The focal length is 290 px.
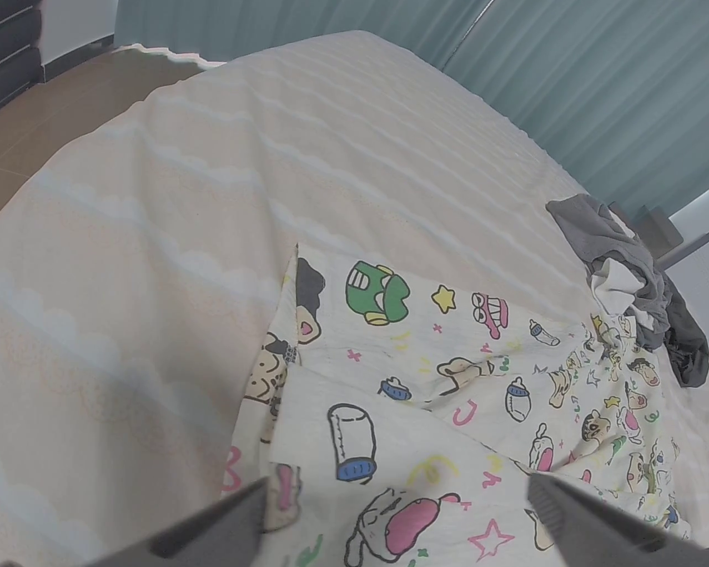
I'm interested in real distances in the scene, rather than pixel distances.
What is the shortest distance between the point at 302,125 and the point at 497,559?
0.400 meters

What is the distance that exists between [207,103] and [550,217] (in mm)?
588

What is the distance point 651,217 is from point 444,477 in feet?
7.517

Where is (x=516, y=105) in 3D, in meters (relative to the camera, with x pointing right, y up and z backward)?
(0.699, 0.861, -1.124)

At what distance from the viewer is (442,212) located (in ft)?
1.017

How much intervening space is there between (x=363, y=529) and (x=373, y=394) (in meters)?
0.065

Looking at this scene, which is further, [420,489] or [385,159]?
[385,159]

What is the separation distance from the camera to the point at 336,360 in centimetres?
15.0

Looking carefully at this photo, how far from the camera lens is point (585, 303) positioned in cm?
34.7

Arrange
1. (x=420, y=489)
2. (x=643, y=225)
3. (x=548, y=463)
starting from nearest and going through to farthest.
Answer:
(x=420, y=489) → (x=548, y=463) → (x=643, y=225)

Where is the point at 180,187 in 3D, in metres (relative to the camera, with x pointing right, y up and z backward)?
(-0.127, 0.072, -0.199)

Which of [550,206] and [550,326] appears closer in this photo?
[550,326]

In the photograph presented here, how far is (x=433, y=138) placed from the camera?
0.441 metres

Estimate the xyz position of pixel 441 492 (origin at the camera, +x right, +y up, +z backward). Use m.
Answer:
(0.039, -0.098, -0.110)

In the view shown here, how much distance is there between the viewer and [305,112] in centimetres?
33.0

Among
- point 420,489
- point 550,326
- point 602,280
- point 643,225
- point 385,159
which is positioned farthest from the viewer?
point 643,225

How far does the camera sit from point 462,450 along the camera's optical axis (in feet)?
0.430

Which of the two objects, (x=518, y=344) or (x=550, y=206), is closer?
(x=518, y=344)

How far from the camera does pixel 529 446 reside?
16.7 cm

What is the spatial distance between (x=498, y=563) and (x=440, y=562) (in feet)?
0.130

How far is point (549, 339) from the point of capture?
23.9 cm

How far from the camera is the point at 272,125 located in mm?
289

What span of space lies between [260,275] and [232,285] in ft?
0.060
